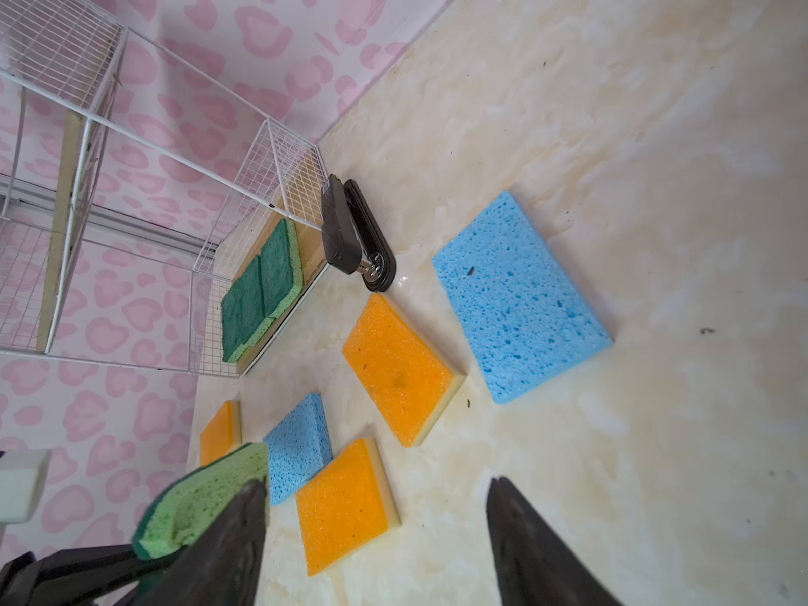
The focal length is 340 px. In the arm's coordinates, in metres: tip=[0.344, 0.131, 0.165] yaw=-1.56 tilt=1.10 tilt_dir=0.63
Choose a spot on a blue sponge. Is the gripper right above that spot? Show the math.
Blue sponge: pixel (533, 329)
Where the gripper would land: (577, 463)
Error right in the image: about -0.006 m
Error up in the image: about 0.073 m
Image right, in the arm's axes = (cos(yaw), sin(yaw)) = (cos(-1.56), sin(-1.56)) = (0.011, -1.000)
Image up, in the arm's axes = (-sin(yaw), cos(yaw)) = (1.000, 0.011)
Move = error right * image right + error up * image up = -0.006 * (0.011, -1.000) + 0.073 * (1.000, 0.011) = (0.073, 0.007) m
New position = tip + move = (0.344, 0.131) + (0.073, 0.007) = (0.417, 0.138) m
Length of the move = sqrt(0.073^2 + 0.007^2) = 0.073 m
Lined up (within 0.02 m)? 0.073 >= 0.02, so no
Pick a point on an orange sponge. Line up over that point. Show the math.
Orange sponge: pixel (412, 382)
Where the gripper would land: (577, 463)
Error right in the image: about -0.101 m
Error up in the image: about 0.052 m
Image right, in the arm's axes = (cos(yaw), sin(yaw)) = (cos(-1.56), sin(-1.56)) = (0.011, -1.000)
Image up, in the arm's axes = (-sin(yaw), cos(yaw)) = (1.000, 0.011)
Move = error right * image right + error up * image up = -0.101 * (0.011, -1.000) + 0.052 * (1.000, 0.011) = (0.051, 0.102) m
New position = tip + move = (0.344, 0.131) + (0.051, 0.102) = (0.395, 0.233) m
Length of the move = sqrt(0.051^2 + 0.102^2) = 0.114 m
Lined up before moving (within 0.02 m)? 0.114 >= 0.02, so no
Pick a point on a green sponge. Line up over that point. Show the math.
Green sponge: pixel (193, 501)
Where the gripper would land: (577, 463)
Error right in the image: about -0.196 m
Error up in the image: about -0.024 m
Image right, in the arm's axes = (cos(yaw), sin(yaw)) = (cos(-1.56), sin(-1.56)) = (0.011, -1.000)
Image up, in the arm's axes = (-sin(yaw), cos(yaw)) = (1.000, 0.011)
Move = error right * image right + error up * image up = -0.196 * (0.011, -1.000) + (-0.024) * (1.000, 0.011) = (-0.026, 0.196) m
New position = tip + move = (0.344, 0.131) + (-0.026, 0.196) = (0.318, 0.327) m
Length of the move = sqrt((-0.026)^2 + 0.196^2) = 0.198 m
Lined up before moving (within 0.02 m)? 0.198 >= 0.02, so no
